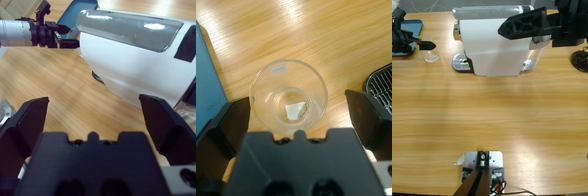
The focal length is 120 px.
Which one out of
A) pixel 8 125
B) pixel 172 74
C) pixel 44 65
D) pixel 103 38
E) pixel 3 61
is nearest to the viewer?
pixel 8 125

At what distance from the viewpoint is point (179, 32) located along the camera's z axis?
14.7cm

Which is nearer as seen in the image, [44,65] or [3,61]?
[44,65]

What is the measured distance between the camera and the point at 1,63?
0.705m

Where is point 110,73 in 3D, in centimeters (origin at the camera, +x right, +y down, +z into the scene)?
(2.5, -4.7, 23.7)

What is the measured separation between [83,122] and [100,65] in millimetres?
225

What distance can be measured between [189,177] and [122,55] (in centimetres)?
16.9

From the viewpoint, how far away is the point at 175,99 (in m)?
0.182

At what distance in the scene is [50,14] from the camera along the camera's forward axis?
677 mm

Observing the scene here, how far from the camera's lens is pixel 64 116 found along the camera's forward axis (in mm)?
434

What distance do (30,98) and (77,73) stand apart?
24.1 centimetres

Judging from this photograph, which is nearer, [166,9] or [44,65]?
[166,9]

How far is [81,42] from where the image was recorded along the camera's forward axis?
0.227m

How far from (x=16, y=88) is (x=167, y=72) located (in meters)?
0.644

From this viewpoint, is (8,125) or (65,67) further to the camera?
(65,67)

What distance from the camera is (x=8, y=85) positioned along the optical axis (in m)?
0.613

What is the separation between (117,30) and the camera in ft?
0.608

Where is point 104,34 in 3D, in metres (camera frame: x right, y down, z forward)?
(0.010, -0.100, 0.196)

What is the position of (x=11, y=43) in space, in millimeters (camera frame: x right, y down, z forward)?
(-241, -152, 332)

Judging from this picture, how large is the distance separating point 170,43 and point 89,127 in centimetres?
30.9

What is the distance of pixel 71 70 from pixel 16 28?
217 millimetres

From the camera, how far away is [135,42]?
0.171m

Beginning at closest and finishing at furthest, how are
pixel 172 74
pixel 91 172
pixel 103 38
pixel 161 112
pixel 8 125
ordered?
pixel 91 172 → pixel 8 125 → pixel 161 112 → pixel 172 74 → pixel 103 38
